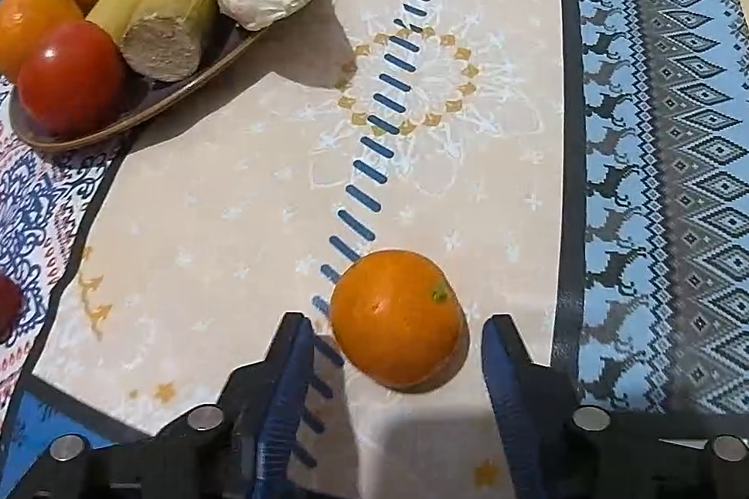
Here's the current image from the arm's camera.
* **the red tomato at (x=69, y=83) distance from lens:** 15.2 cm
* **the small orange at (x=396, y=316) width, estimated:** 3.1 cm
